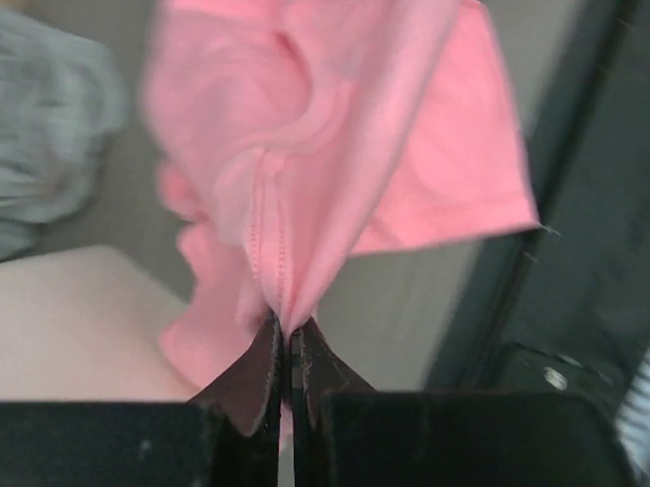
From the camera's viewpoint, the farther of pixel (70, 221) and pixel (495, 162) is pixel (70, 221).
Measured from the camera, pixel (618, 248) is 34 cm away.
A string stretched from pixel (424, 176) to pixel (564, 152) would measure 10 cm.
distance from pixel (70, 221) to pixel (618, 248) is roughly 42 cm
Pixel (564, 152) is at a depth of 34 cm.
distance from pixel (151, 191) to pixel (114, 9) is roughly 14 cm
